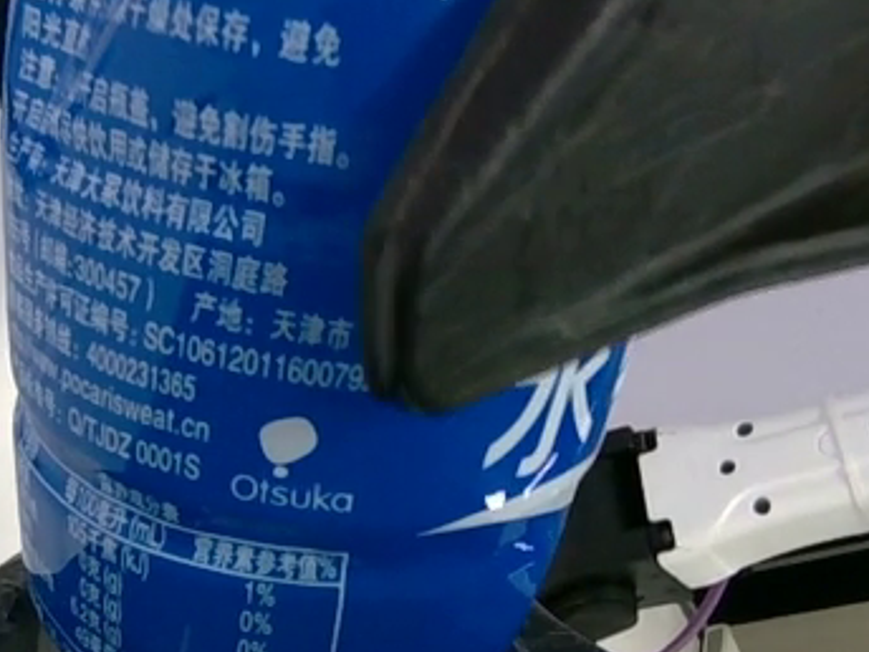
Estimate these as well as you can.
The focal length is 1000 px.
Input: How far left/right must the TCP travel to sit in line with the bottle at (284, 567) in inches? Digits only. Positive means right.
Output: 0.2
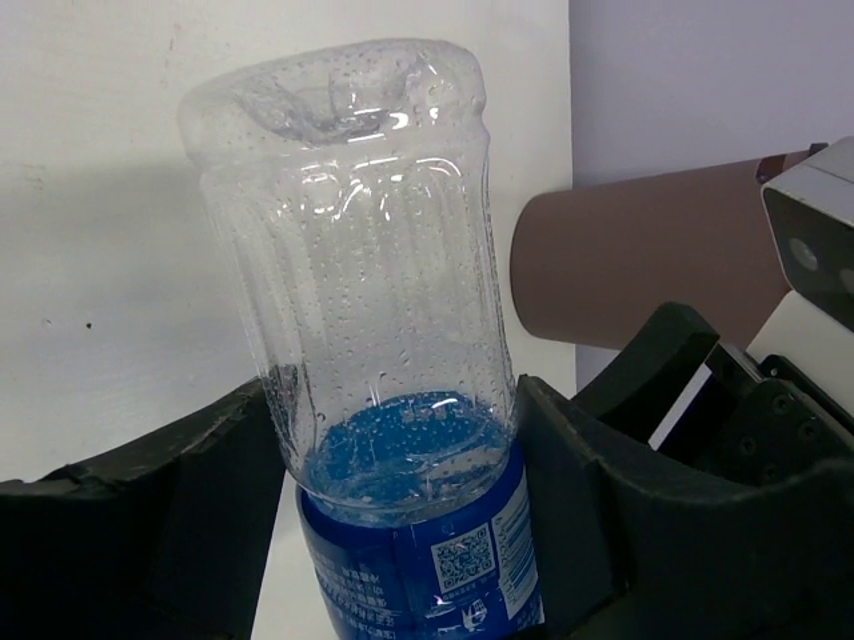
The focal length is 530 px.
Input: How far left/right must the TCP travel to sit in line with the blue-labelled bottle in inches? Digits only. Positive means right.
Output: 0.2
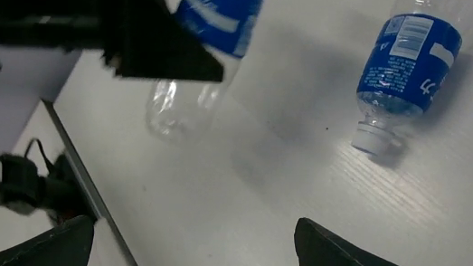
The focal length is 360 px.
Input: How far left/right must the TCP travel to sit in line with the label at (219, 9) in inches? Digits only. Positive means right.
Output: 0.6
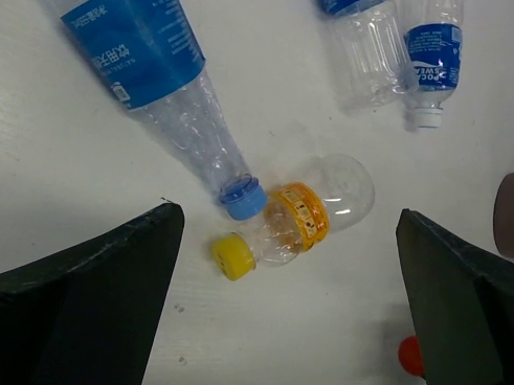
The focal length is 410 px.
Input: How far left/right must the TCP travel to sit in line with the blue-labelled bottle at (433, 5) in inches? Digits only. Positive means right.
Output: 5.8
